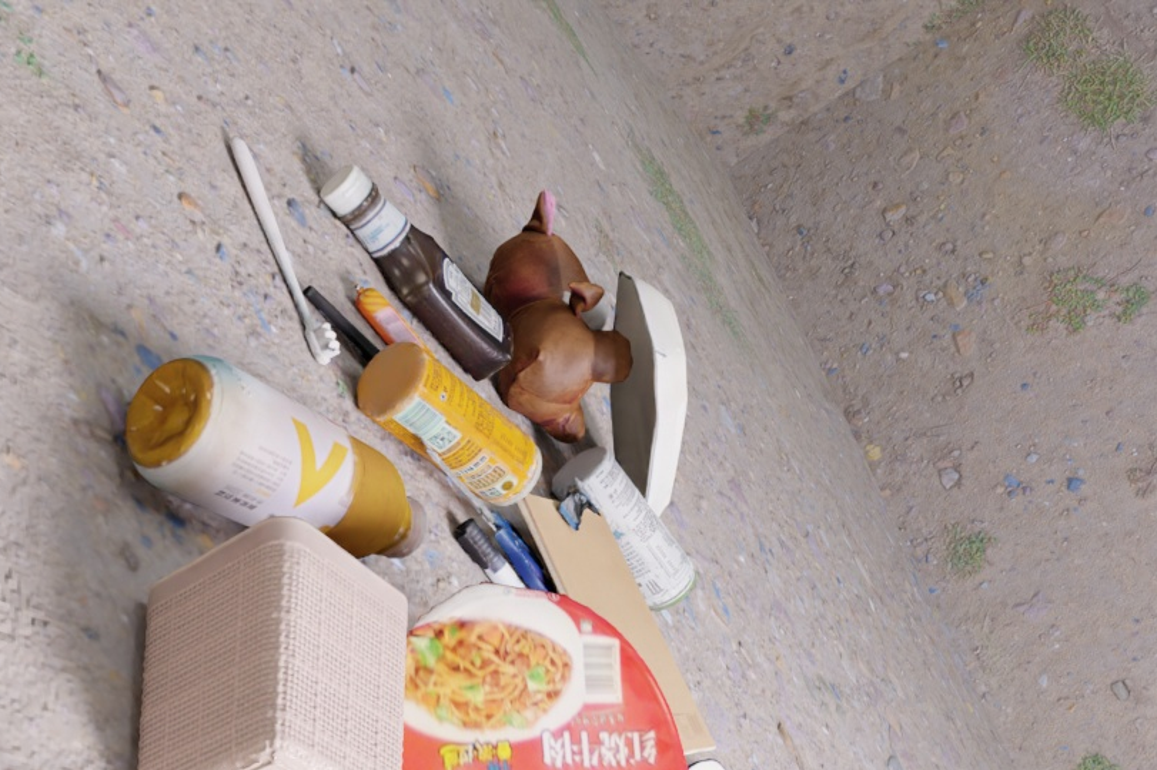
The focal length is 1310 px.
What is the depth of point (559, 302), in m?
1.07
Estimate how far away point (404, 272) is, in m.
1.00
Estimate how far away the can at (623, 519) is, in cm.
111.4
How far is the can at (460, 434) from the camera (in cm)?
89.9
